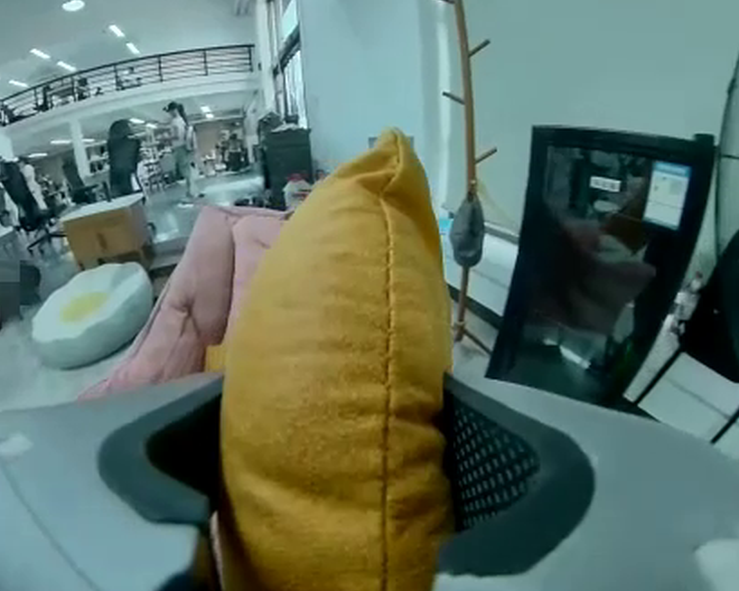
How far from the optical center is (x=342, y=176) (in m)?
0.105

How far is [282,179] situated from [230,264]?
7.107ft

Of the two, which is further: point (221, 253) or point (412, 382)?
point (221, 253)

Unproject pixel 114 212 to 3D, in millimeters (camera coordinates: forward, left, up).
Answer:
(1464, 1904, 542)

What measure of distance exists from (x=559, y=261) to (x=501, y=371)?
42.4 cm

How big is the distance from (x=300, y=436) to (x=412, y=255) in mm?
73

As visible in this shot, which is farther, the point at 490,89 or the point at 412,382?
the point at 490,89

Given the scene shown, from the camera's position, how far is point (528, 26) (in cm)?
81.7

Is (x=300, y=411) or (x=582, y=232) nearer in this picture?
(x=300, y=411)

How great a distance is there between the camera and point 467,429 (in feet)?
0.306

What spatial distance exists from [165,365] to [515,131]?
1.735m

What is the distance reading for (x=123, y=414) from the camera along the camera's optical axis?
5.7cm

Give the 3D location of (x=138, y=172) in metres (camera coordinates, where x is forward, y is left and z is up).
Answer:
(1.859, 2.189, 1.082)

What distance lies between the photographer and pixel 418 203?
10.9cm

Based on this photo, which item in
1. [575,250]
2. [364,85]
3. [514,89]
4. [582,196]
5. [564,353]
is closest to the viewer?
[582,196]

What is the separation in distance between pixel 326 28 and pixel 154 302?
9.910 feet

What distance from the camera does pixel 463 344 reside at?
1.439 meters

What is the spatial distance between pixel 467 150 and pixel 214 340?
1.058 m

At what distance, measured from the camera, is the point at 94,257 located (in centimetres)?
154.6

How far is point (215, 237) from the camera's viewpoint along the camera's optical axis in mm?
706

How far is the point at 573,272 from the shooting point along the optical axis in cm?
56.6

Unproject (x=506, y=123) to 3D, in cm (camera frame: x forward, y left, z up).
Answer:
(119.0, -75.3, 86.6)

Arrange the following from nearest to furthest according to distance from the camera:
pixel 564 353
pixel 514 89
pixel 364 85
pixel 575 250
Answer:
1. pixel 575 250
2. pixel 564 353
3. pixel 514 89
4. pixel 364 85
